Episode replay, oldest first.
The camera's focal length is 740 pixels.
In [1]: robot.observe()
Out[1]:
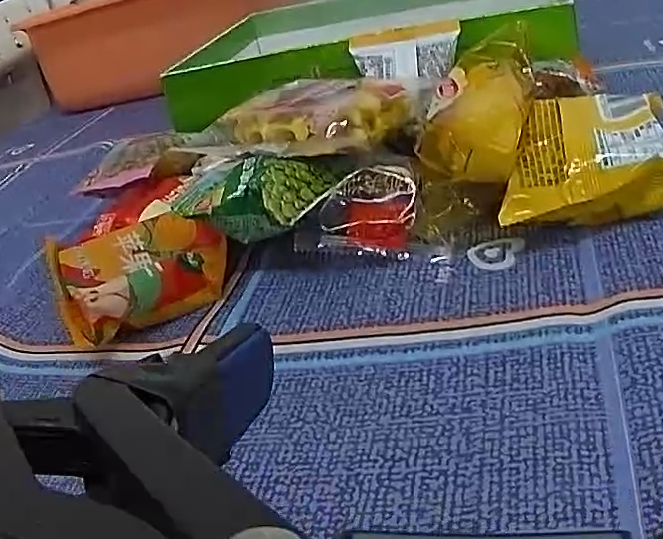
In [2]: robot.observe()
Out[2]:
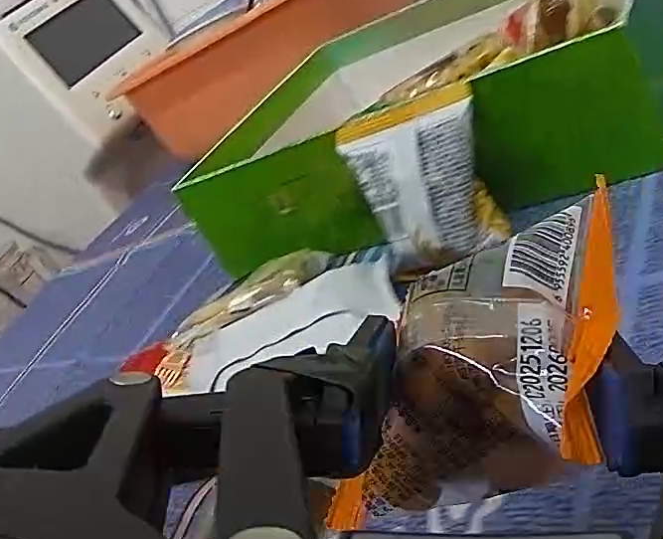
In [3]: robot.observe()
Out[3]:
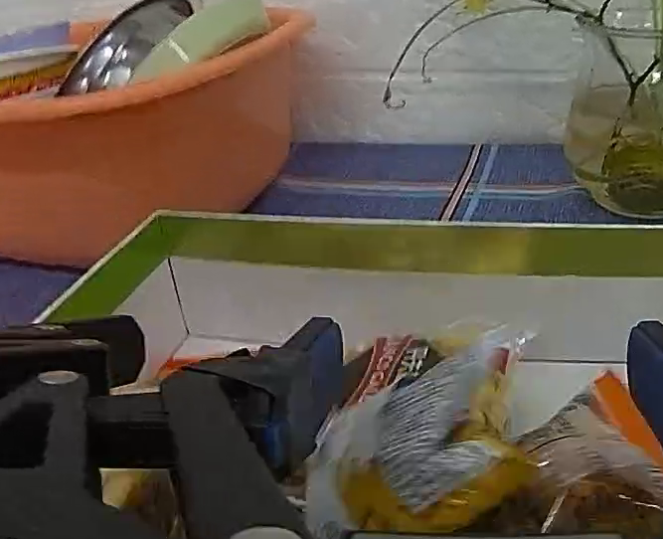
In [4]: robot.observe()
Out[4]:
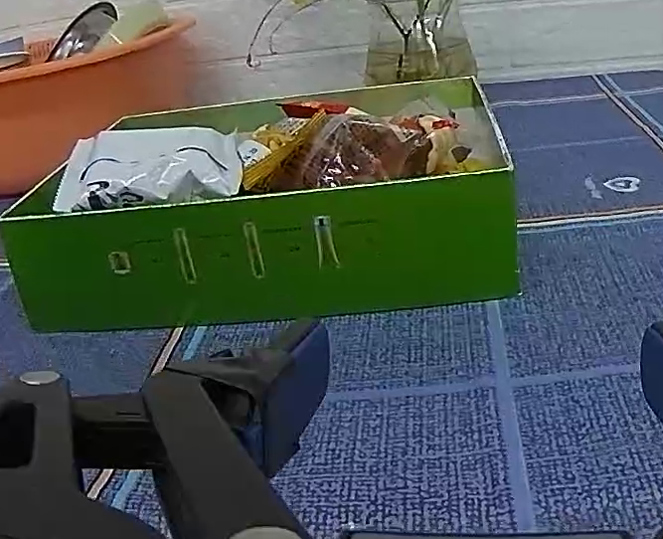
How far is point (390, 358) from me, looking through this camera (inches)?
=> 13.2 inches
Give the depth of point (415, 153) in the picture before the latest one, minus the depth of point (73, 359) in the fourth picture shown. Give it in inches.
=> 7.7 inches
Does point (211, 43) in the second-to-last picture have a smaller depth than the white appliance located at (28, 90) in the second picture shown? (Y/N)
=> Y
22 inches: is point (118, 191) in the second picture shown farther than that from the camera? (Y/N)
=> Y
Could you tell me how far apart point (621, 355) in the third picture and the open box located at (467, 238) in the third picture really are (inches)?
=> 3.3 inches
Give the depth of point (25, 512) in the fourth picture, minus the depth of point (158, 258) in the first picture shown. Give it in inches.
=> -10.7 inches
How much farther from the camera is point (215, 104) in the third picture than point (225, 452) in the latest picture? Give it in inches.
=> 13.2 inches
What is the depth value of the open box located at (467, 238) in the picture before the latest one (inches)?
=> 11.5 inches
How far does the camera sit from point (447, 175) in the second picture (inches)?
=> 11.8 inches
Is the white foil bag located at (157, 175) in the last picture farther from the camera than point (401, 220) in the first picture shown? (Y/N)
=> Y
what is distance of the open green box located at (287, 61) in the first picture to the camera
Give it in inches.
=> 17.8 inches
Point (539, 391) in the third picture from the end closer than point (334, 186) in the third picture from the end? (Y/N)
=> Y
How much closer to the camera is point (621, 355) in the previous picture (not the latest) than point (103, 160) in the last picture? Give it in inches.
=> 3.5 inches
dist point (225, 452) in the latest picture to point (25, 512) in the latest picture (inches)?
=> 0.9 inches
